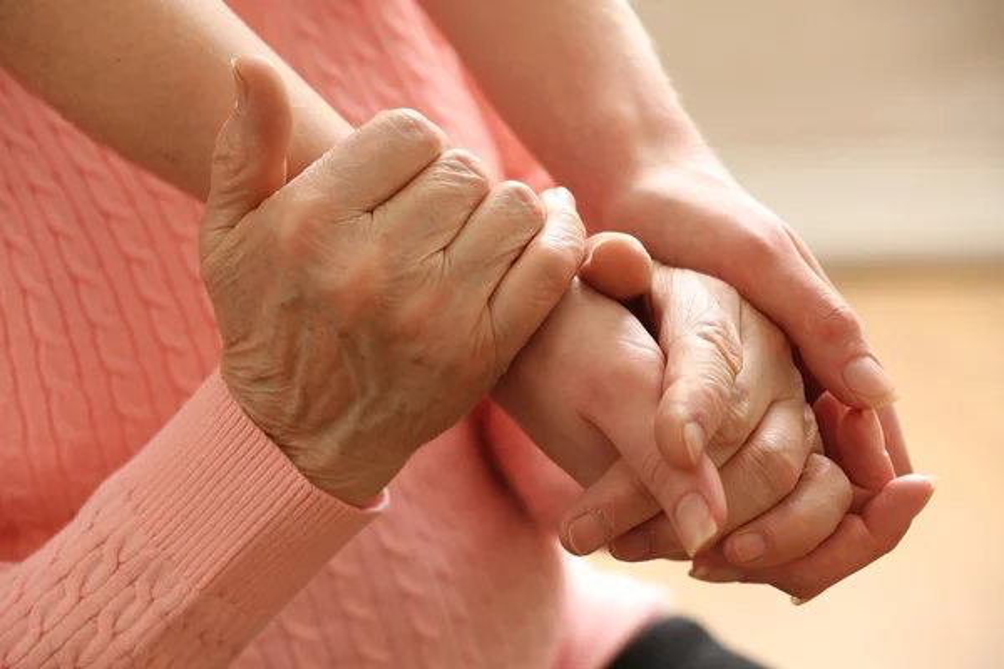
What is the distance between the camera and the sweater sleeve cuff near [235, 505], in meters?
It's about 0.533 meters away.
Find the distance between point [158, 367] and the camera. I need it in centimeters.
Point [158, 367] sits about 60.7 centimeters away.
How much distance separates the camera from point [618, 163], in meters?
It's 0.618 meters away.
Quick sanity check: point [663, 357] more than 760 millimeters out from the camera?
nope
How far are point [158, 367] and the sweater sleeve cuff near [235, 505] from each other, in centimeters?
I'd say 9.2 centimeters.
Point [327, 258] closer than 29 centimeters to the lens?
nope
